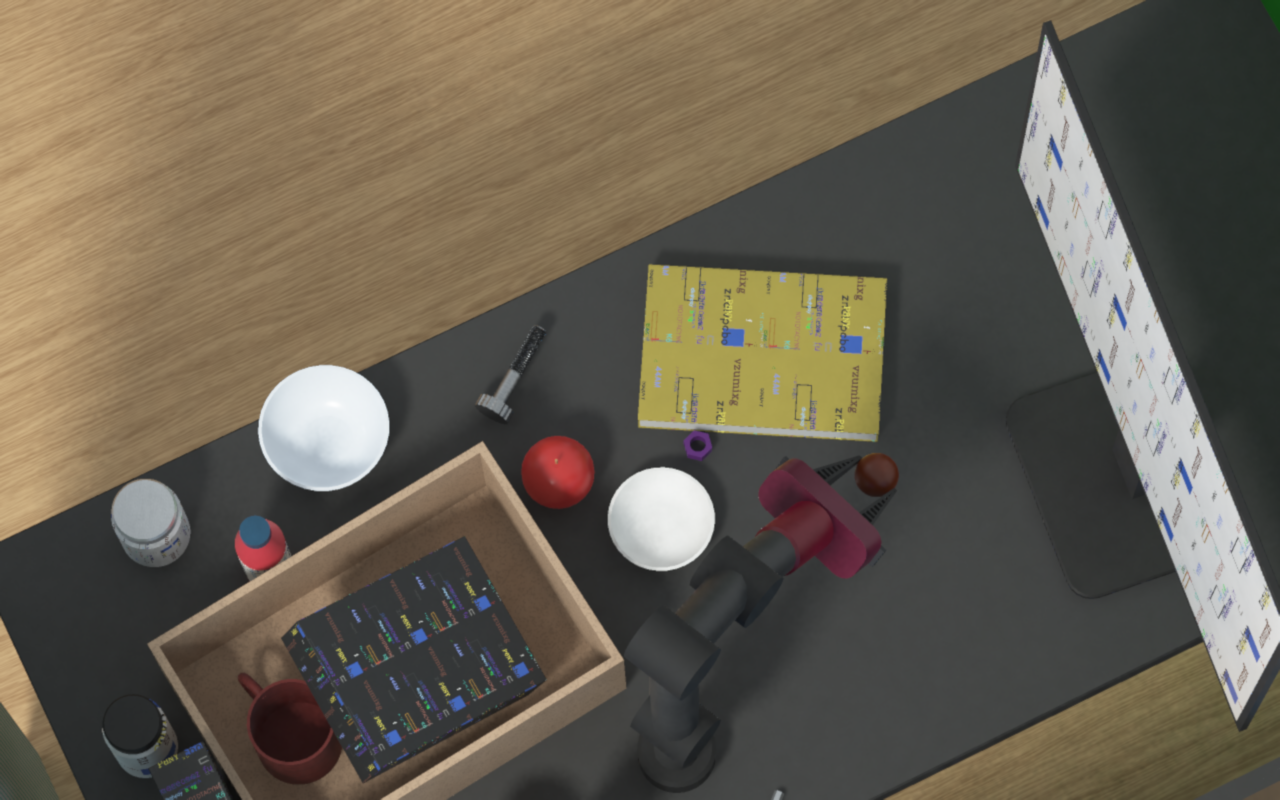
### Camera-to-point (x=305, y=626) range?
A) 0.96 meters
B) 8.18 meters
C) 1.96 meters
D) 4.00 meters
D

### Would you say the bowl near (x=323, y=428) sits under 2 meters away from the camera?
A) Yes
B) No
B

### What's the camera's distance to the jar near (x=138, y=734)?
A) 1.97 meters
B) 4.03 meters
B

